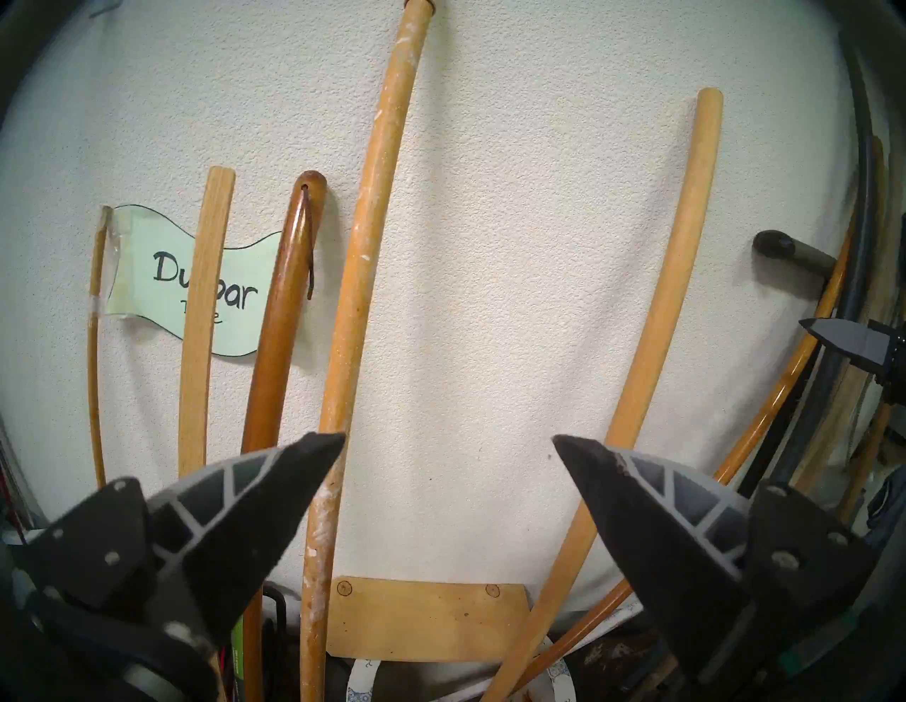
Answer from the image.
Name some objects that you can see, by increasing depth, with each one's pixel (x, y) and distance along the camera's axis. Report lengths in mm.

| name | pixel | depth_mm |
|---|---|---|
| flat light wooden stick | [200, 312] | 237 |
| long wooden pole | [356, 291] | 249 |
| brown wooden stick | [282, 314] | 295 |
| long wooden pole | [639, 386] | 340 |
| pale green paper sign | [152, 276] | 344 |
| brown wooden stick | [606, 607] | 433 |
| wooden board | [368, 618] | 514 |

